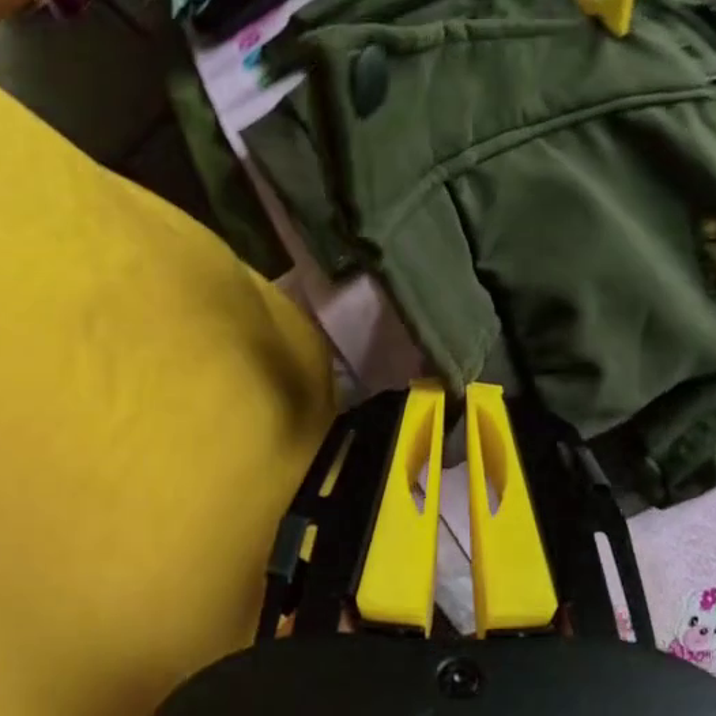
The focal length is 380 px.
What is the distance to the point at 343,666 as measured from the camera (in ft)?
0.144

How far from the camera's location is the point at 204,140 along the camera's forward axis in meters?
0.363

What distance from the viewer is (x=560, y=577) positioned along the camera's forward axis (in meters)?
0.054

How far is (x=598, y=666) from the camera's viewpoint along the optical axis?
3.5 cm

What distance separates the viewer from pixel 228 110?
345 mm

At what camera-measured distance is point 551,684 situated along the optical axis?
35 mm

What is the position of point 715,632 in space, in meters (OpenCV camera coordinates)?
(0.344, 0.284, 0.201)

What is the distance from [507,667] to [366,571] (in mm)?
31

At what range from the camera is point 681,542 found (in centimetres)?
22.2

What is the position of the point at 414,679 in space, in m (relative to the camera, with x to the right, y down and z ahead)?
(0.005, 0.044, 0.040)

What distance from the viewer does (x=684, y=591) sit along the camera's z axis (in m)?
0.217

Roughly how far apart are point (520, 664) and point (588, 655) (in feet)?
0.034

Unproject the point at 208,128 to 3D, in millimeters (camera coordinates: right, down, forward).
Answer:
(-171, -242, 361)

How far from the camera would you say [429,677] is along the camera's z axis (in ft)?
0.132
